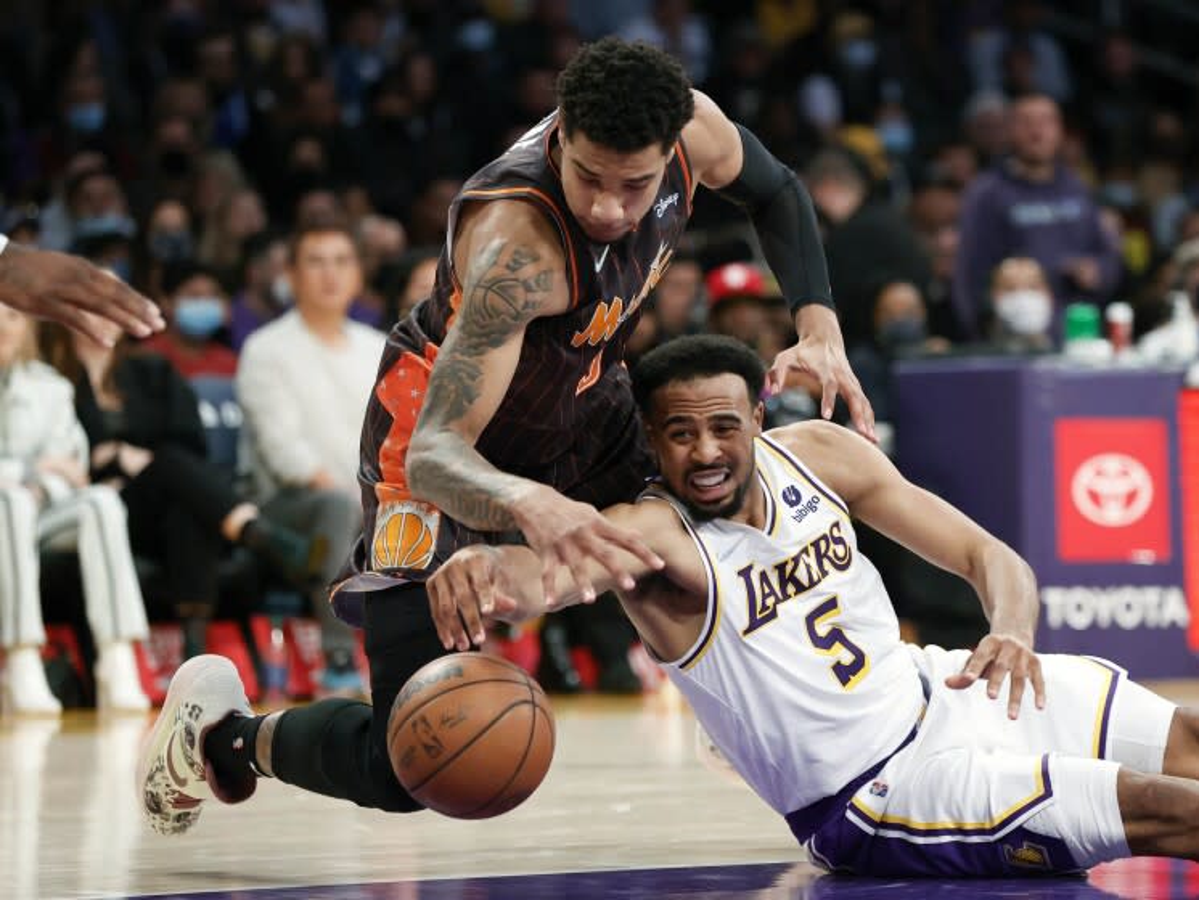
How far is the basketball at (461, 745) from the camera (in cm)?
669.3
